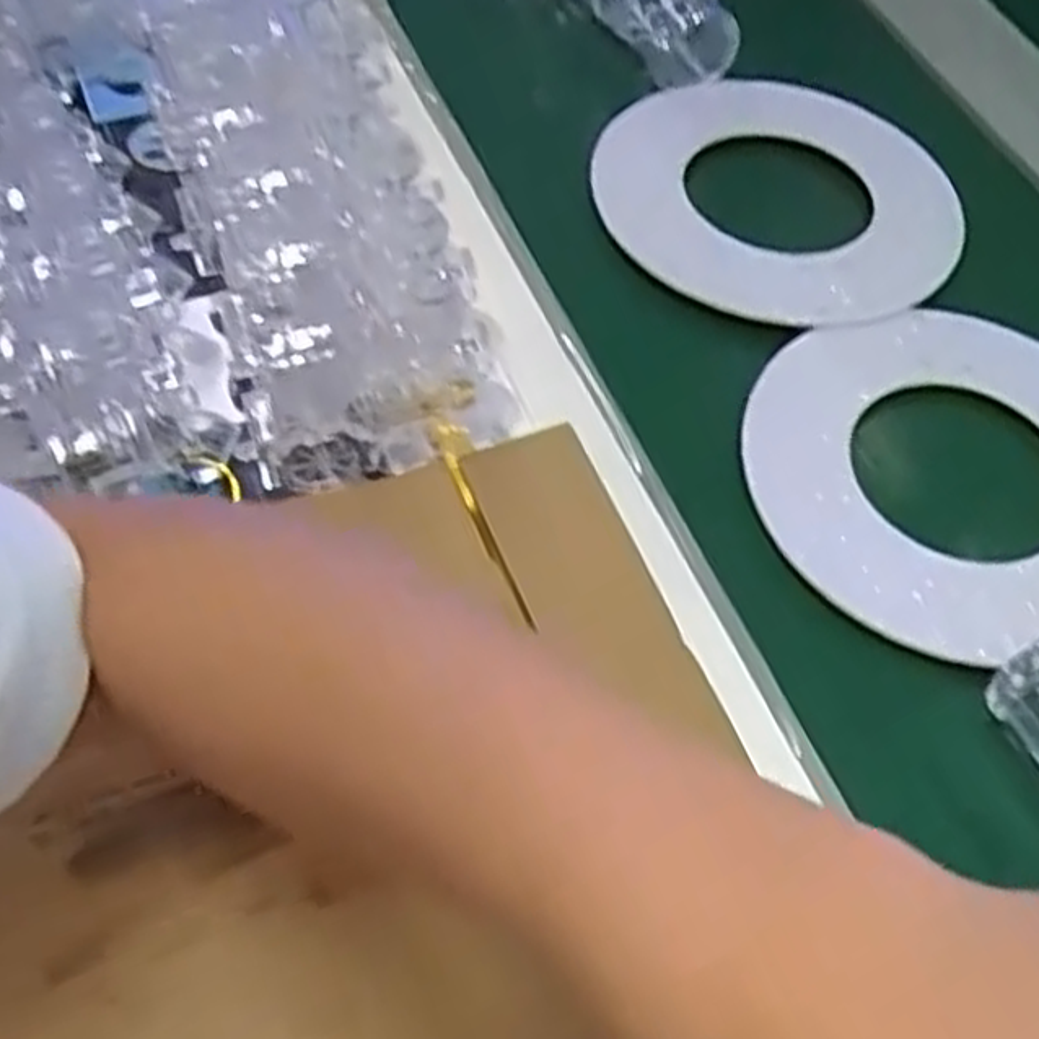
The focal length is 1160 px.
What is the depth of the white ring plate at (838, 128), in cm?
58.7
